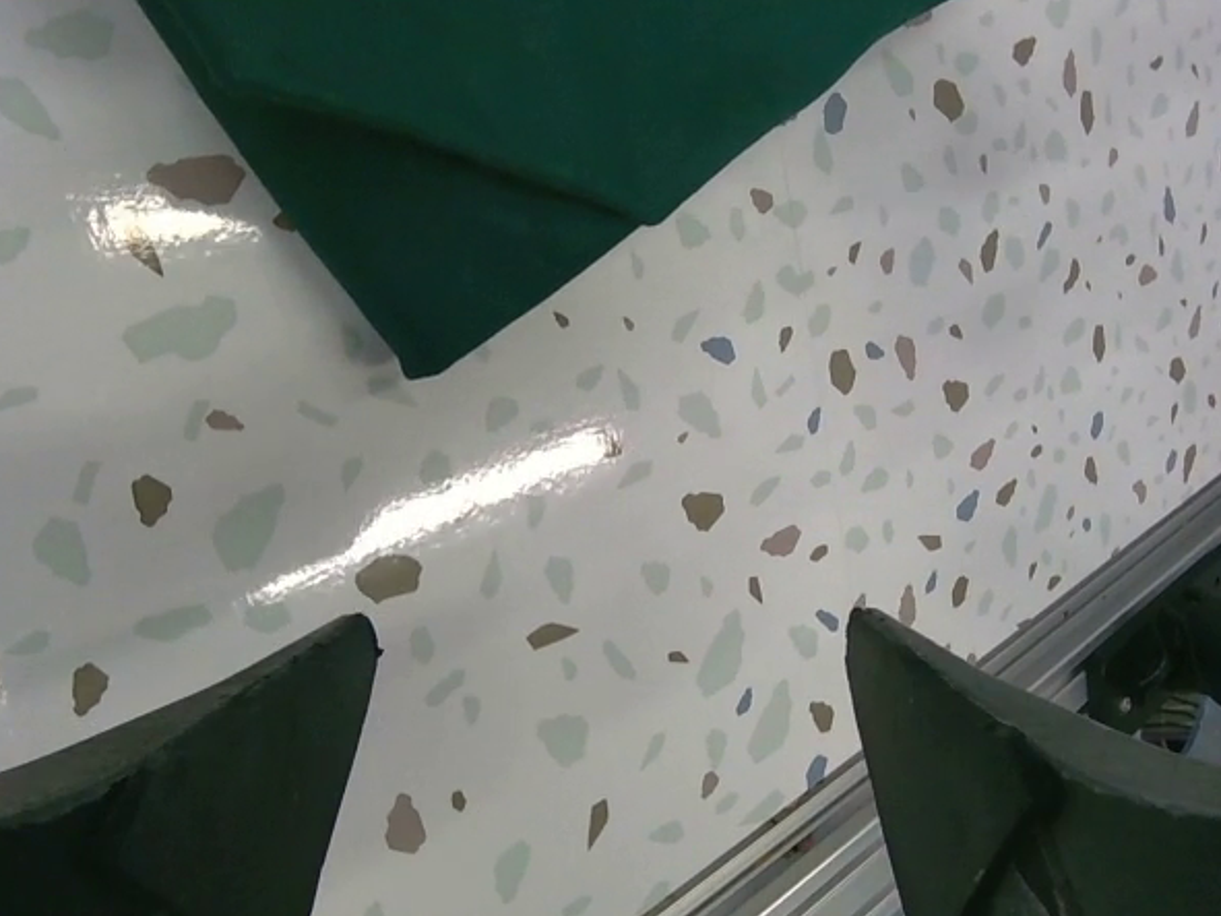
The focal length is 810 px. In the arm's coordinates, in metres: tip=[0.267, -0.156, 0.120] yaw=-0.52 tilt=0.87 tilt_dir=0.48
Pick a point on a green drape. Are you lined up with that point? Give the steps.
Green drape: pixel (457, 187)
Spot straight below the gripper: (423, 525)
Offset right in the picture ≈ -0.005 m, ignoring height (the point only appears right of the landing spot because of the viewpoint)
Offset up in the picture ≈ 0.088 m
Picture right, in the arm's axes = (cos(yaw), sin(yaw)) = (cos(-0.52), sin(-0.52)) = (0.868, -0.497)
Picture up, in the arm's axes = (-sin(yaw), cos(yaw)) = (0.497, 0.868)
Move = offset right * picture right + offset up * picture up = -0.005 * (0.868, -0.497) + 0.088 * (0.497, 0.868) = (0.039, 0.079) m
Goal = tip + move = (0.267, -0.156) + (0.039, 0.079) = (0.306, -0.077) m
Length of the move = sqrt(0.039^2 + 0.079^2) = 0.088 m
Lined up (within 0.02 m)? 0.088 >= 0.02, so no
